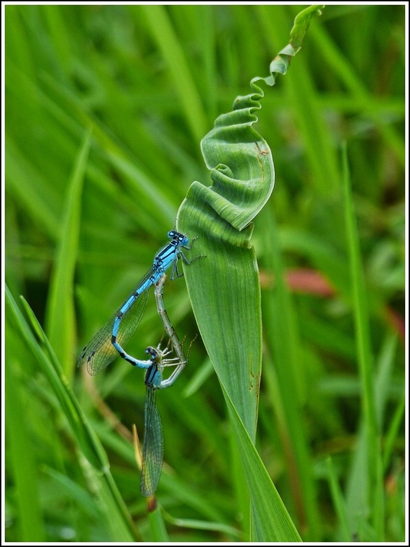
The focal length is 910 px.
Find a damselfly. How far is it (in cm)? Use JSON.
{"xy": [149, 401], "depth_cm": 17.5}
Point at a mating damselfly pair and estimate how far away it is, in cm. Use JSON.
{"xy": [157, 355], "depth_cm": 17.2}
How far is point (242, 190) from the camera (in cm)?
12.6
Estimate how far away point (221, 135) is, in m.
0.132
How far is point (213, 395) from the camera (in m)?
0.244
